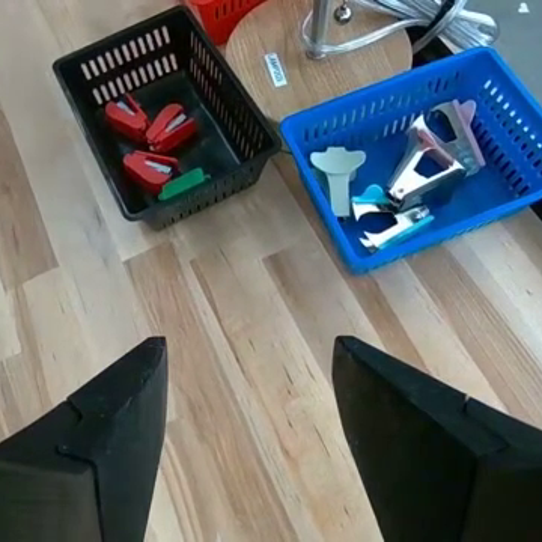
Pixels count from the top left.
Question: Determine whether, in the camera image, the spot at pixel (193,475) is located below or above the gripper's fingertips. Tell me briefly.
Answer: In the camera image, the spot at pixel (193,475) is below the gripper's fingertips.

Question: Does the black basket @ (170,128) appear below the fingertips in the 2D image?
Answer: No.

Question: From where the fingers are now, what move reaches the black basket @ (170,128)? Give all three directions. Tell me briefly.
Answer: You'd move 0.042 m left, 0.026 m up and 0.293 m forward.

